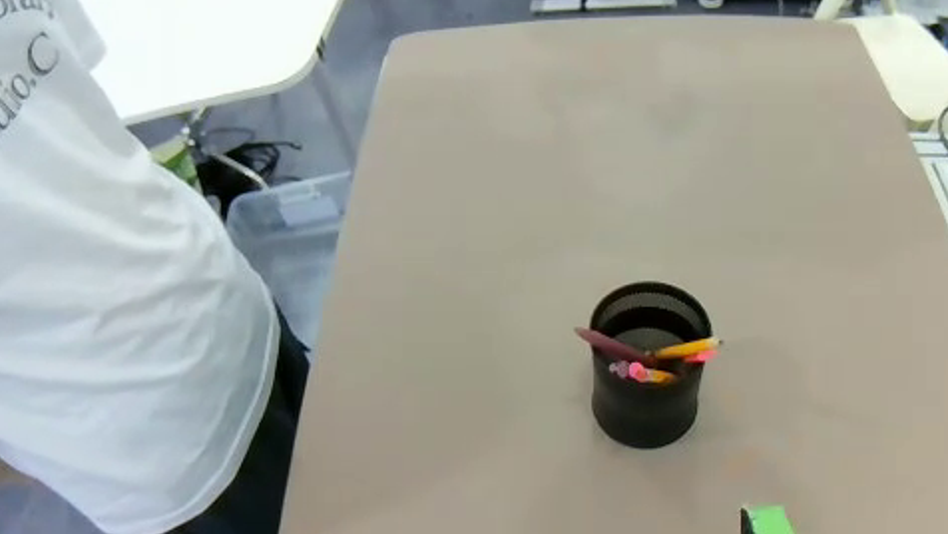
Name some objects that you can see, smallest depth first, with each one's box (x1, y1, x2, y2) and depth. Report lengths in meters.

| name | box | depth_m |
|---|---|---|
| pencil | [576, 327, 657, 367] | 0.465 |
| black mesh pen holder | [590, 281, 713, 448] | 0.513 |
| clear plastic bin | [227, 173, 353, 347] | 1.914 |

